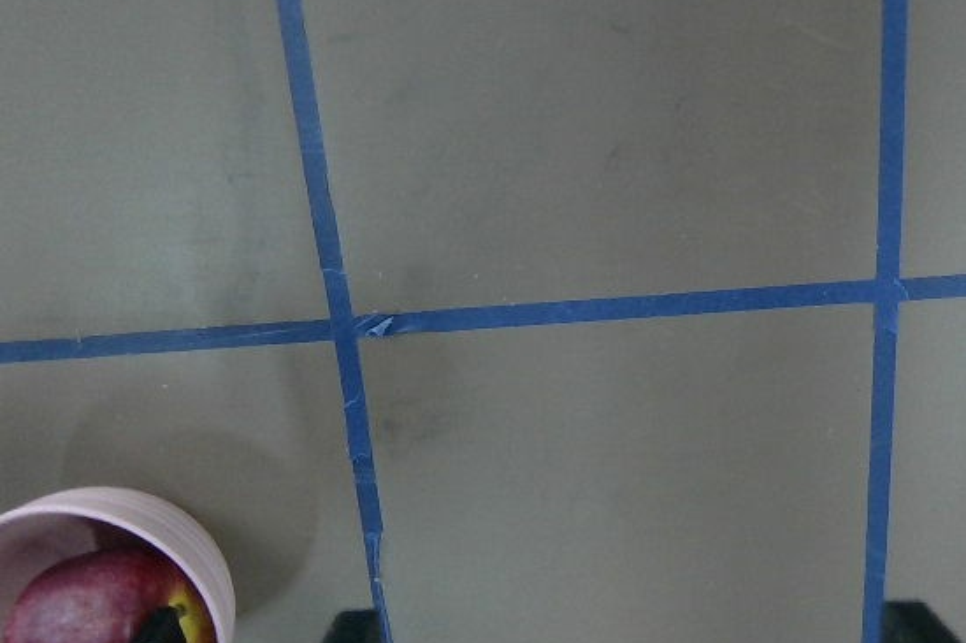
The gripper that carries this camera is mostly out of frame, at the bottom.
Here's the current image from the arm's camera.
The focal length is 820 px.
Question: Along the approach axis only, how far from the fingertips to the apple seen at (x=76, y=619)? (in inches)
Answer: Roughly 6.0 in.

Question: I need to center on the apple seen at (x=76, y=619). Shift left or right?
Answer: For the apple seen at (x=76, y=619), it's left.

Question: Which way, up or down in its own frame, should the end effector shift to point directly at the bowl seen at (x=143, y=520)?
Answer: In the tool frame, the vertical direction toward the bowl seen at (x=143, y=520) is down.

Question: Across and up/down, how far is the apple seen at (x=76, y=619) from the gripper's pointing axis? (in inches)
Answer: You'd move 8.2 in to the left and 2.9 in down.

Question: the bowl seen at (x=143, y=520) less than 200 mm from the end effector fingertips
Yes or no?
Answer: No.

